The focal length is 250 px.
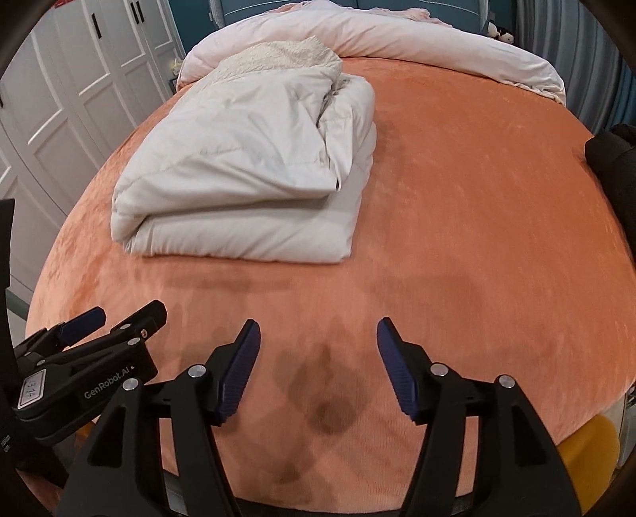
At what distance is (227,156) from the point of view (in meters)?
0.152

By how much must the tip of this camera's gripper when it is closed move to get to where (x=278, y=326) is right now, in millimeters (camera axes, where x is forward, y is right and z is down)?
(55, -32, 17)

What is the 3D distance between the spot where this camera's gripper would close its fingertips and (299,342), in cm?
5.5

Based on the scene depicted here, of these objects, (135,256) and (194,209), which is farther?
(135,256)

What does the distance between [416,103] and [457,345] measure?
0.426m

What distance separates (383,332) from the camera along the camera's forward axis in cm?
10.8

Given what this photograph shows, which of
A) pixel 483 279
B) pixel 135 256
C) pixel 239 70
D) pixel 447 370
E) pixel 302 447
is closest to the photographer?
pixel 447 370

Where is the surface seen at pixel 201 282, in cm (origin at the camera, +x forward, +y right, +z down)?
(21.3, -11.0, 2.4)

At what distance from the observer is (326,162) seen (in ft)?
0.537

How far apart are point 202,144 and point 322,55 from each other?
0.191 meters

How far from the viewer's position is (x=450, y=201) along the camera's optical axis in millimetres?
232

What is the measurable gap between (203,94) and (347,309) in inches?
10.21

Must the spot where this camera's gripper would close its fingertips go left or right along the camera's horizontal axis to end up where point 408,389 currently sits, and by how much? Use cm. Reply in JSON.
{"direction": "right", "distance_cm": 3.1}

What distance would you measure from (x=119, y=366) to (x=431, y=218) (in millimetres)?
262

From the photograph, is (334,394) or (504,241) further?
(504,241)

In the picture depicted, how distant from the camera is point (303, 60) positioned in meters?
0.212

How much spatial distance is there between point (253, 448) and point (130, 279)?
0.750 feet

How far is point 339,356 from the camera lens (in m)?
0.166

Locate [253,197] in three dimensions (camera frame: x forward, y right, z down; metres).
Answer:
(0.161, -0.044, -0.041)

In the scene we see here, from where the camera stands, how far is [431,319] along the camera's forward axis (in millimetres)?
171

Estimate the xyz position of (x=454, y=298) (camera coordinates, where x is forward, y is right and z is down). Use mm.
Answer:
(176, 112, 33)

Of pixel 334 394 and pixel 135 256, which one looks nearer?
pixel 334 394

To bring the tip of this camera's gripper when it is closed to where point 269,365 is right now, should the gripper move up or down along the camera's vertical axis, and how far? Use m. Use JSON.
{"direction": "down", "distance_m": 0.044}

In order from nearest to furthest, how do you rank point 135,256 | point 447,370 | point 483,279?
point 447,370
point 483,279
point 135,256

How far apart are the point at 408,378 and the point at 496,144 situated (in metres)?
0.410

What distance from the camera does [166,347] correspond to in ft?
0.593

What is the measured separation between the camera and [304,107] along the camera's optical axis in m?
0.182
